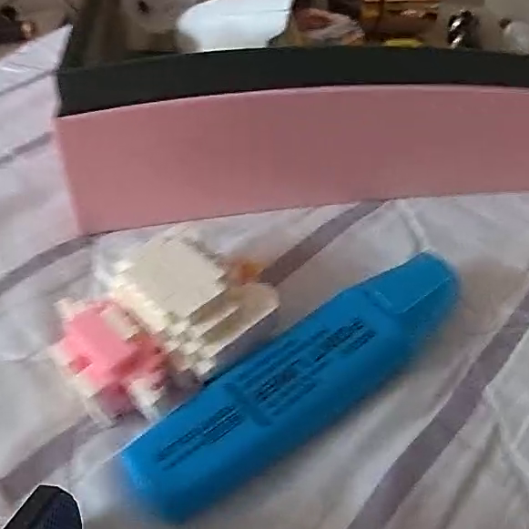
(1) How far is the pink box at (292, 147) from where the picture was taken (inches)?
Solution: 6.8in
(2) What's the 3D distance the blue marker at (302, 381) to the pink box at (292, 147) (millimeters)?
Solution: 82mm
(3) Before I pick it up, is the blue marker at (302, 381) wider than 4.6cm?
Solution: nope
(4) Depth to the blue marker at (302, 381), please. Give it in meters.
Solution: 0.131m
